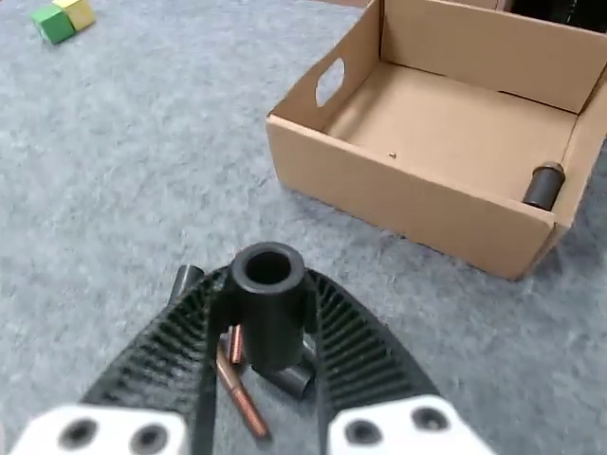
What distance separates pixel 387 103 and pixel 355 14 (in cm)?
15.9

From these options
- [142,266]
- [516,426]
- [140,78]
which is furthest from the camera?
[140,78]

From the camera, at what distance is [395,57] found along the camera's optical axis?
1.309 ft

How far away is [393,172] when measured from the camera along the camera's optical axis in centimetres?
24.8

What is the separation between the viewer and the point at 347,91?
37.8cm

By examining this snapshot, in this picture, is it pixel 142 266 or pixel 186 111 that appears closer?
pixel 142 266

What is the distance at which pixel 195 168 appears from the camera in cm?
36.0

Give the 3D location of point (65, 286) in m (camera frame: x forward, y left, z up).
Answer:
(0.306, 0.163, -0.046)

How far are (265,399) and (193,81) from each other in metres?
0.323

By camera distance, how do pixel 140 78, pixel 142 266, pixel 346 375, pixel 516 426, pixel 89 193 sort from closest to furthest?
1. pixel 346 375
2. pixel 516 426
3. pixel 142 266
4. pixel 89 193
5. pixel 140 78

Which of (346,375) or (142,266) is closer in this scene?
(346,375)

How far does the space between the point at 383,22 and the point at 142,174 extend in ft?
0.813

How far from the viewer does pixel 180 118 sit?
0.404 meters

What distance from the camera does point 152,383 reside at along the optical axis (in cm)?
8.8

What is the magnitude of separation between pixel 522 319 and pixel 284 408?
0.146 metres

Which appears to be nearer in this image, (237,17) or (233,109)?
(233,109)

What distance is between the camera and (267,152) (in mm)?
361

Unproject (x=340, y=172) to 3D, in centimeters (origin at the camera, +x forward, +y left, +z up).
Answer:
(27.6, -2.8, 3.2)

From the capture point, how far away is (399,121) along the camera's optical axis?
1.188 ft

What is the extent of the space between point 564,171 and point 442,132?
91 millimetres

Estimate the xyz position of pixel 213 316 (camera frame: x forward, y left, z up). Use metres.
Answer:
(0.114, 0.022, -0.025)

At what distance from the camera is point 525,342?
24.4cm

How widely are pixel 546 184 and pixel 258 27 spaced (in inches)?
13.82
